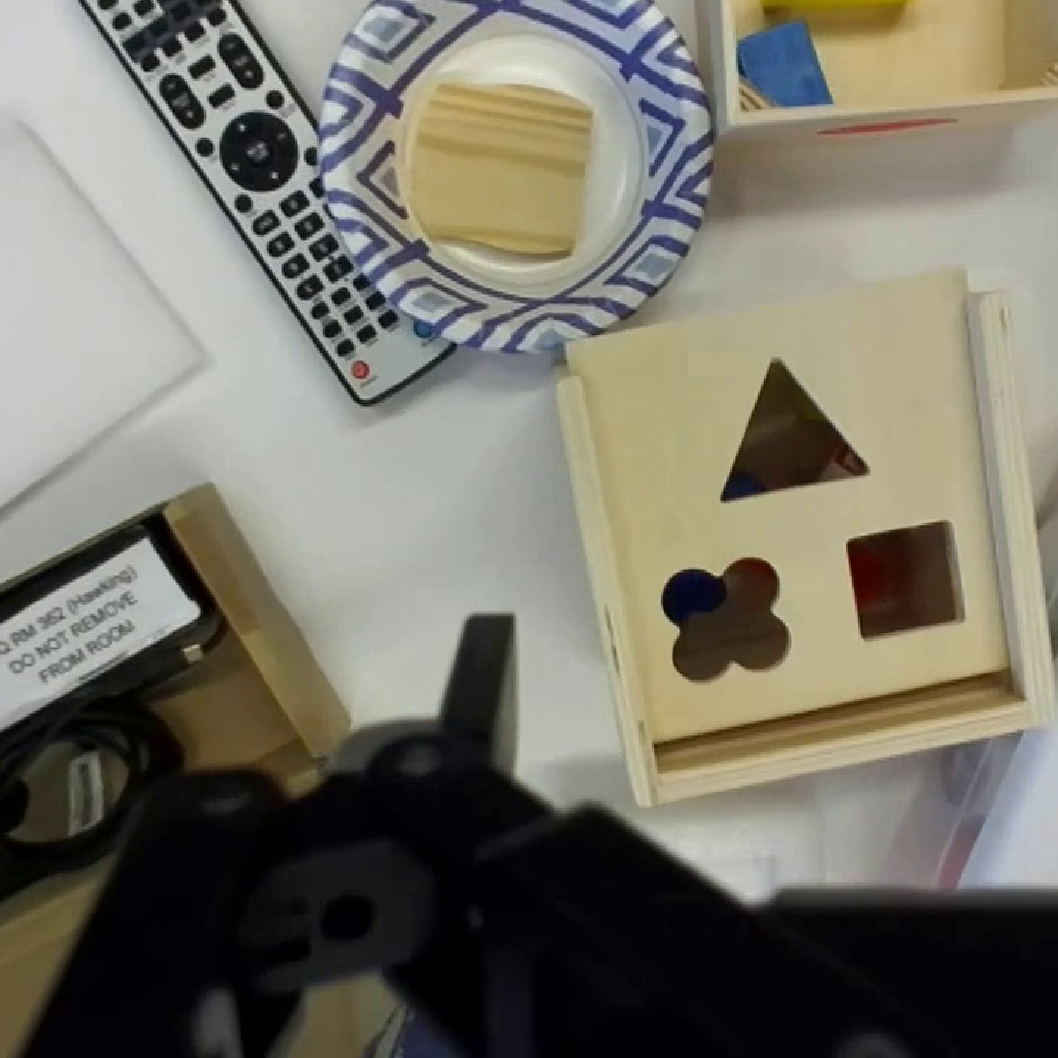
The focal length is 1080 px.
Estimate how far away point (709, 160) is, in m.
0.410
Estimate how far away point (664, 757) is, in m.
0.342
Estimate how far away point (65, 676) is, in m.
0.436
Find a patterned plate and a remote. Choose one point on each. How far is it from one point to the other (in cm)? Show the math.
Patterned plate: pixel (597, 49), depth: about 42.2 cm
Remote: pixel (231, 105), depth: about 41.5 cm
Gap across the image: about 14.3 cm
Depth gap = 42.2 - 41.5 = 0.7 cm
Distance = sqrt(gap across the image^2 + depth gap^2) = sqrt(14.3^2 + 0.7^2) = 14.3 cm
